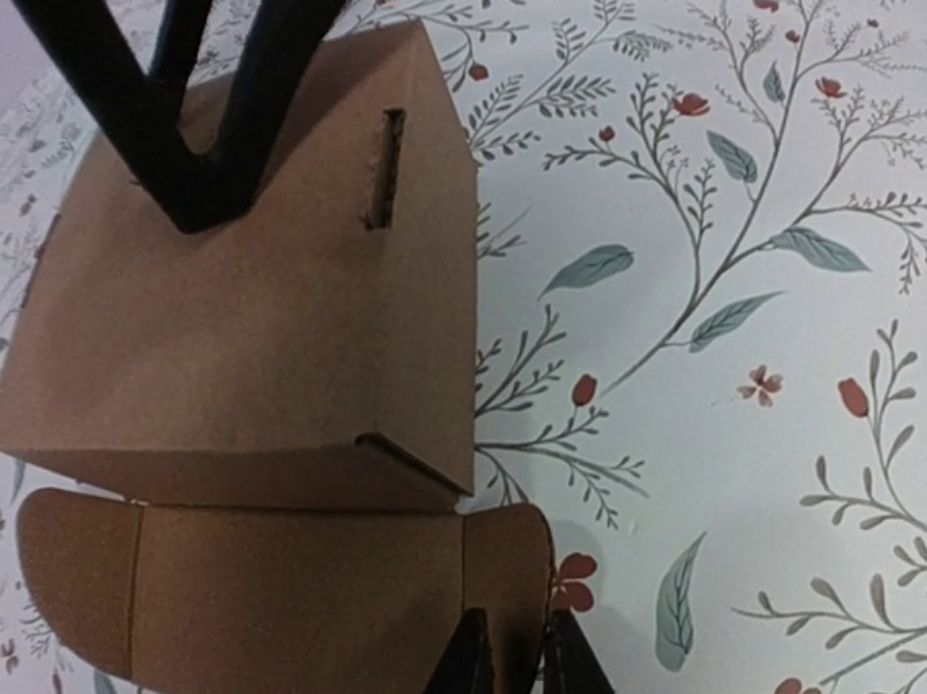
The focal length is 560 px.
Operator: Am I, at my fingertips, closer than 1in to the paper box at (258, 377)?
Robot: No
Operator: Must the end effector translate rightward to align with the cardboard at (310, 621)?
Robot: No
Operator: How far is it, along the gripper's heading, from the fingertips to the cardboard at (310, 621)?
Robot: About 0.6in
